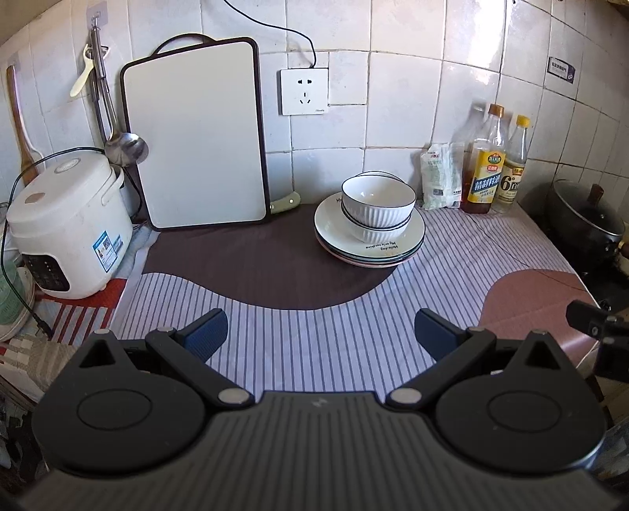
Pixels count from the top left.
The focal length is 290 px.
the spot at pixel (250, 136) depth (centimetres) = 49.8
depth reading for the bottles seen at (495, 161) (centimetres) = 54.0
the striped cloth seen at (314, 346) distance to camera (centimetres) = 38.8
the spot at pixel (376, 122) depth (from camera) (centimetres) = 54.7
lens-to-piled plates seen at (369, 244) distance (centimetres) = 47.1
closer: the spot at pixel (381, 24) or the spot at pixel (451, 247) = spot at pixel (381, 24)
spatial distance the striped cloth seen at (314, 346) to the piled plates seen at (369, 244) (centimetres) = 18.5
